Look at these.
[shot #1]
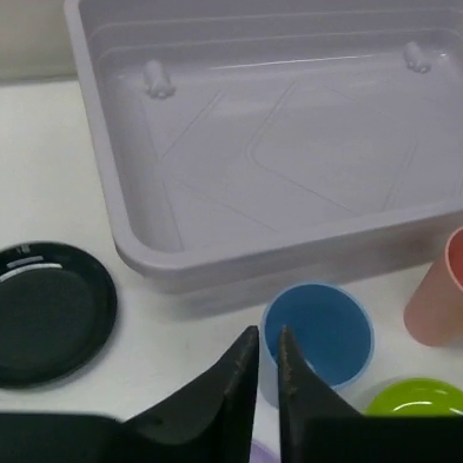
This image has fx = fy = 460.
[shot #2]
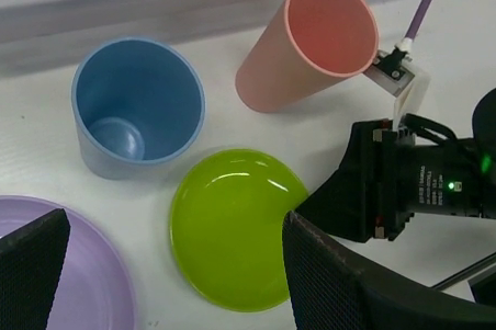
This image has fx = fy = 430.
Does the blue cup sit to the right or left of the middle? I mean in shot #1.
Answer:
right
